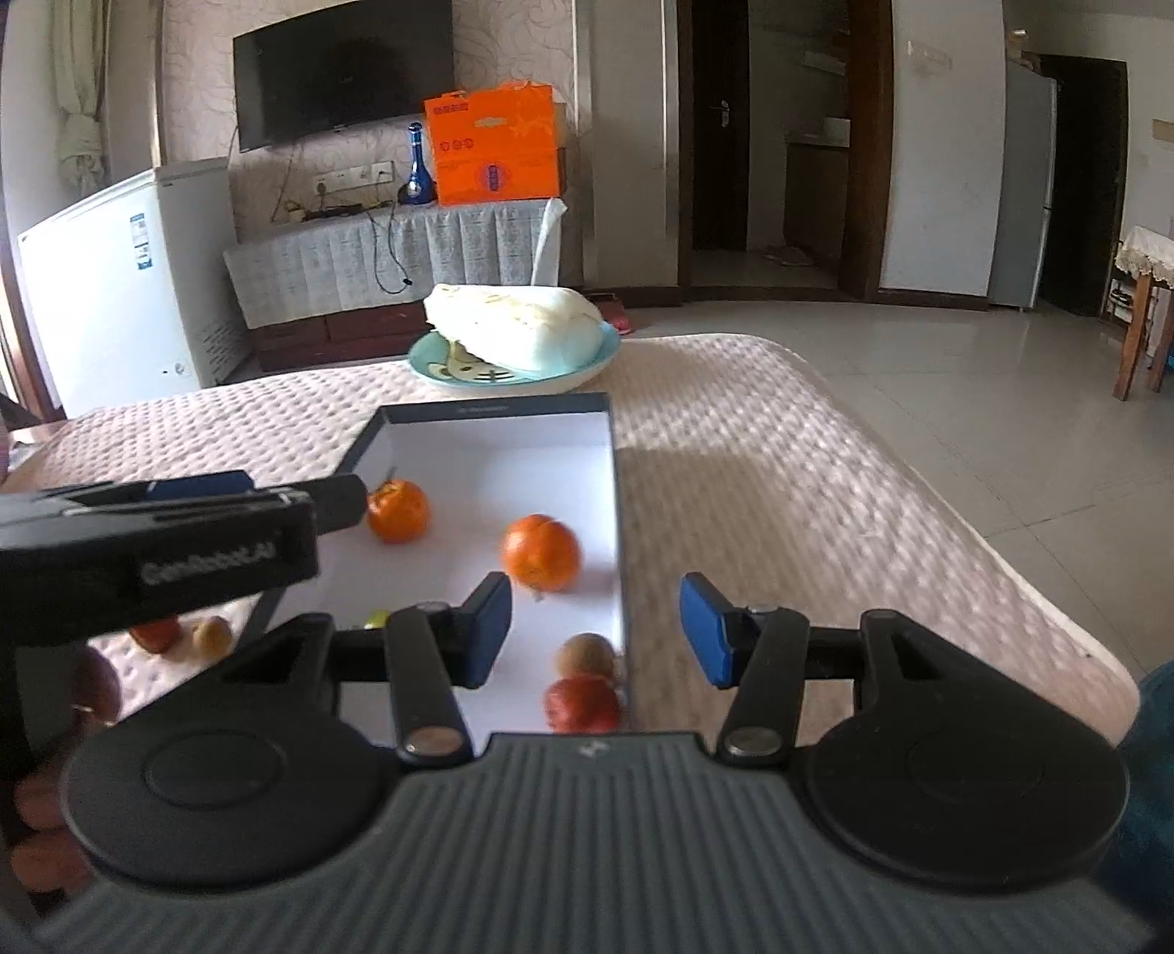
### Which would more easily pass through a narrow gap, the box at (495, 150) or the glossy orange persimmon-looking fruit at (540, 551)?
The glossy orange persimmon-looking fruit

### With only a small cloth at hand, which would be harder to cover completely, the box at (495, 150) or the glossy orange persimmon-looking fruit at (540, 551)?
The box

